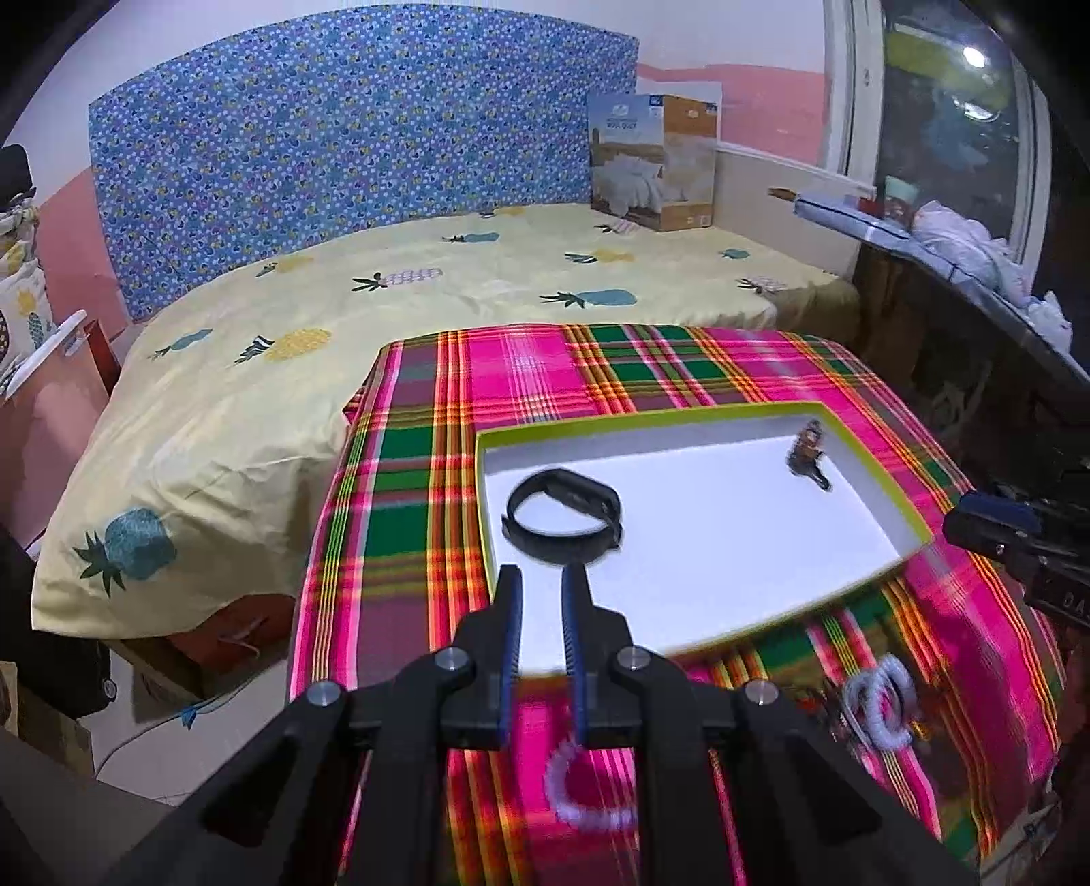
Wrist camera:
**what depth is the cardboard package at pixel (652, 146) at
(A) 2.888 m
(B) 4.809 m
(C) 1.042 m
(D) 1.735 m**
C

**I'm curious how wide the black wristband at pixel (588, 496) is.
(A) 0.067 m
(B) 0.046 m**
A

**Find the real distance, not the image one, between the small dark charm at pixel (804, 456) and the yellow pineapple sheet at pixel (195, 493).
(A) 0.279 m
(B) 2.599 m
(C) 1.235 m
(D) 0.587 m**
D

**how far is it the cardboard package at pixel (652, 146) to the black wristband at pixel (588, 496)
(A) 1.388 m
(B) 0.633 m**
A

